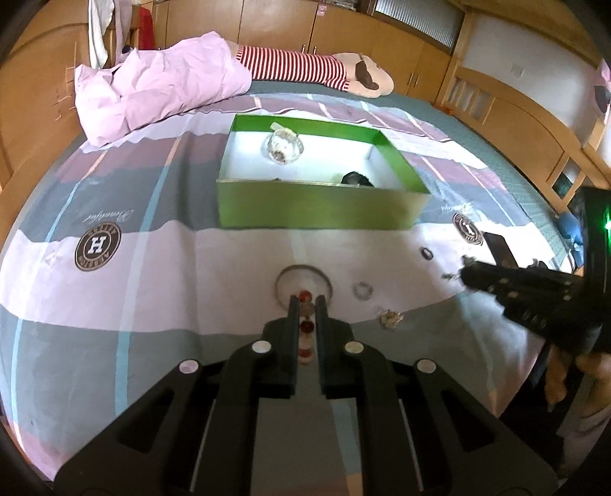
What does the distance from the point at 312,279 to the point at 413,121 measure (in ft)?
2.75

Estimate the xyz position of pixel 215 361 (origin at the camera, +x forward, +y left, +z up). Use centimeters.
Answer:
(17.9, 8.0, -10.6)

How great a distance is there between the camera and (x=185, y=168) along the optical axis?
0.34m

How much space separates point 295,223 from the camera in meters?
0.29

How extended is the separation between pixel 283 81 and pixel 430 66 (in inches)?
44.78

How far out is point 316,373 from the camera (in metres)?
0.19

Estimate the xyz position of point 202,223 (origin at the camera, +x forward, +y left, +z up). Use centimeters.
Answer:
(27.7, 13.0, 2.5)

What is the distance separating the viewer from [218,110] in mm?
536

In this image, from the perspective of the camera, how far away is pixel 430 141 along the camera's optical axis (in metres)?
0.67

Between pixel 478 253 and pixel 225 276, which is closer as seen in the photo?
pixel 225 276

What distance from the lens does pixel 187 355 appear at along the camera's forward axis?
17.2 cm

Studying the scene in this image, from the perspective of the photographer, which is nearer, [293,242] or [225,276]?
[225,276]

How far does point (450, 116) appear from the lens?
1.24 m

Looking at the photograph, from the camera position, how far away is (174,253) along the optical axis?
231 mm

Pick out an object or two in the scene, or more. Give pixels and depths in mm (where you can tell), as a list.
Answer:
- bead bracelet [306,328]
- bedspread [134,305]: 190 mm

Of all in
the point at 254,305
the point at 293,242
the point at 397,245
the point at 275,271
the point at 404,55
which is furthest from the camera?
the point at 404,55

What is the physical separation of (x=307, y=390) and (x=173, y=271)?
0.581ft

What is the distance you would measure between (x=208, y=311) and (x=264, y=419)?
11.4 cm
